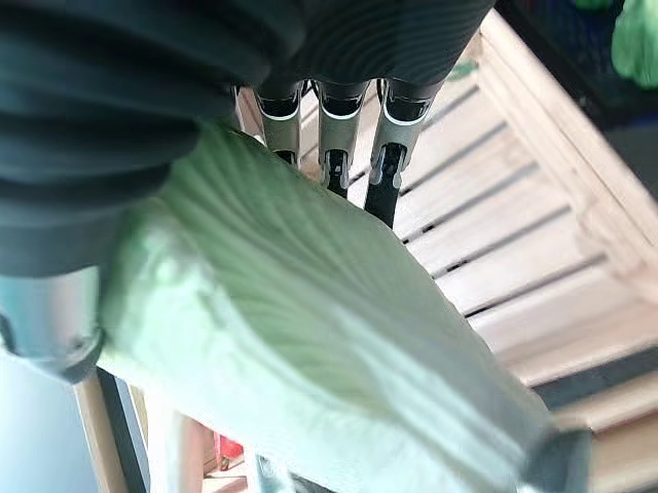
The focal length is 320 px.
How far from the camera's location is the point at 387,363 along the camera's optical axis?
0.329 feet

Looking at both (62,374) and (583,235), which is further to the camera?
(583,235)

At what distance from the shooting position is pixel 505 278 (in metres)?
0.521

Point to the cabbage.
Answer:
[308,340]

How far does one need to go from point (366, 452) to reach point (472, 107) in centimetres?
58.3

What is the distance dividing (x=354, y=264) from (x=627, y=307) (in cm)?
50.8

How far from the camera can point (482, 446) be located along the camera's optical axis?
0.382 ft

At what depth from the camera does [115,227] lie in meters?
0.067

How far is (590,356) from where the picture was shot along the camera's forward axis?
35.8 cm

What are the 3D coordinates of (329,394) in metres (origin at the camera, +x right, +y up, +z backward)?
(0.005, -0.039, -0.094)

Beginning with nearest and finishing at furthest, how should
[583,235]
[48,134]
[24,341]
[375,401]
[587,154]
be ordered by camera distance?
[48,134] < [24,341] < [375,401] < [587,154] < [583,235]

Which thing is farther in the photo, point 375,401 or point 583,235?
point 583,235

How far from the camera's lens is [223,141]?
79mm

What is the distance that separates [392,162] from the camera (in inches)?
5.49

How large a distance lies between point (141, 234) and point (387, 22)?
70mm

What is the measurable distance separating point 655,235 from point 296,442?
0.442 metres

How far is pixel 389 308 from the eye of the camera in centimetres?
10.3

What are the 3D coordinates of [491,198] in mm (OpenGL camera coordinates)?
(291, 100, -529)
